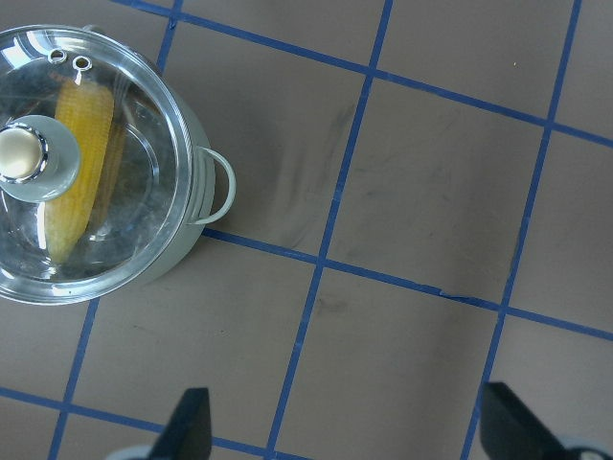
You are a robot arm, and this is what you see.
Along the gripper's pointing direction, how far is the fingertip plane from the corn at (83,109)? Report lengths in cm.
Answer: 27.7
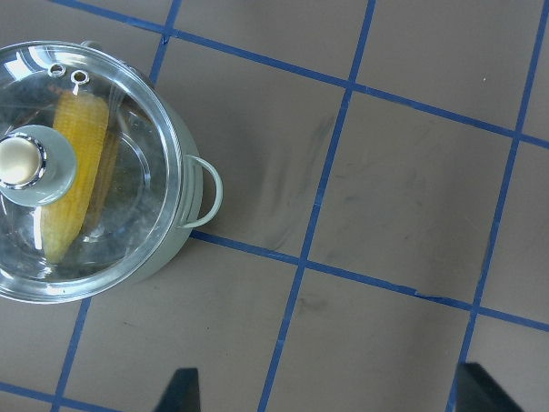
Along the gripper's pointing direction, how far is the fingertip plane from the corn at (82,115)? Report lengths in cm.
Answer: 28.1
